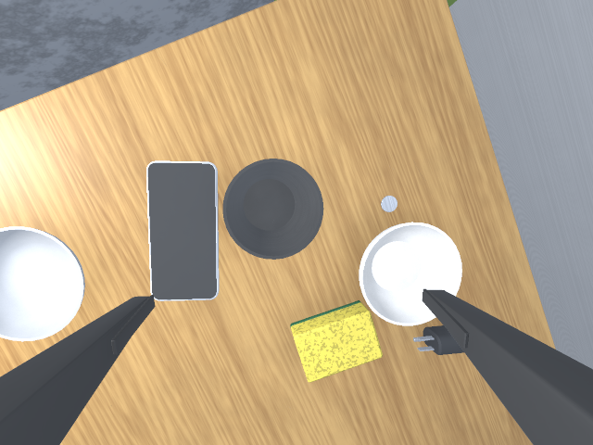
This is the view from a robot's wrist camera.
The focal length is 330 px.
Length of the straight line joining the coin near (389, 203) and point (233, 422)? 31.7 cm.
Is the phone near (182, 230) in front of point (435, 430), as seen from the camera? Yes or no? Yes.
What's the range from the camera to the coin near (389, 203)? 38.4 cm.
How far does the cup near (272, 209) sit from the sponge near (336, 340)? 15.8 cm.
